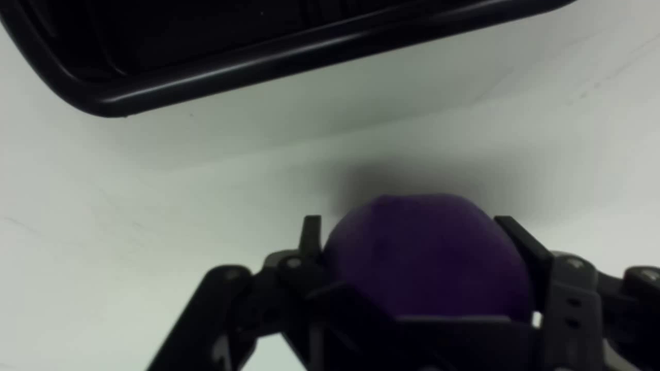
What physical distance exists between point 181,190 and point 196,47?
73mm

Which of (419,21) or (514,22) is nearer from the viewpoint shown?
(419,21)

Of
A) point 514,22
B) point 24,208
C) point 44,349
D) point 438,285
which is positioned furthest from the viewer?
point 44,349

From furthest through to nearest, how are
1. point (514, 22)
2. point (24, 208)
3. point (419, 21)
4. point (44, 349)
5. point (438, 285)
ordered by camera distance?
point (44, 349), point (24, 208), point (514, 22), point (419, 21), point (438, 285)

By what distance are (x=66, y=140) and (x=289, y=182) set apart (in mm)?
120

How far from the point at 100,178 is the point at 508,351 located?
0.674ft

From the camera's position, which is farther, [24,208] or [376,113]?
[24,208]

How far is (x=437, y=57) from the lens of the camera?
0.540 feet

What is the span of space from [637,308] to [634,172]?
84 mm

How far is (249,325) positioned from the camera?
112 mm

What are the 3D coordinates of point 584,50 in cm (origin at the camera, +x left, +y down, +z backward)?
(-10.5, -5.7, -15.7)

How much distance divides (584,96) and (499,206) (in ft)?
0.193

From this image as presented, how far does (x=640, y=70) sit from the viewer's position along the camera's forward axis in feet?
0.516

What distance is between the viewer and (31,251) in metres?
0.220

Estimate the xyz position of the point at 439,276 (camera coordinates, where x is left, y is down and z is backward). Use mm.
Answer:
(-33, 27, -115)

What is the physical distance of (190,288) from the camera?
21.4cm

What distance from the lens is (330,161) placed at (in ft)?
0.604

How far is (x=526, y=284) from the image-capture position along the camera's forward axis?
0.119 m

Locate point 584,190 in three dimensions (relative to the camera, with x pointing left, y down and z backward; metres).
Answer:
(-0.115, 0.002, -0.173)

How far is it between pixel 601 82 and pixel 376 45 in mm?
99

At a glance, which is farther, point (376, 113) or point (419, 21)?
point (376, 113)

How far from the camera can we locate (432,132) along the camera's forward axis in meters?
0.174

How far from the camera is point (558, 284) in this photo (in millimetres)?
101
